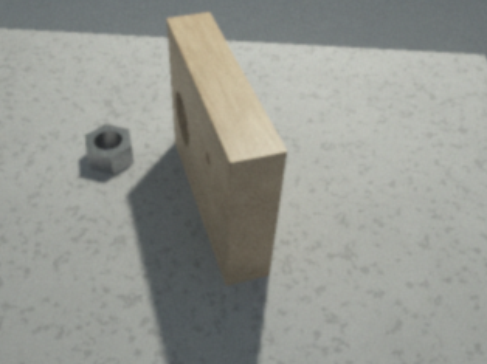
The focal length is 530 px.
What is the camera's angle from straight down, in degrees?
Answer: Around 44°
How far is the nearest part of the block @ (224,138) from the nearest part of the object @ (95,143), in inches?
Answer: Around 1.5 in
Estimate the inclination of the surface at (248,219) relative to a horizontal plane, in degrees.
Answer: Around 90°
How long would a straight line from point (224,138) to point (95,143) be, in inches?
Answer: Around 7.5 in
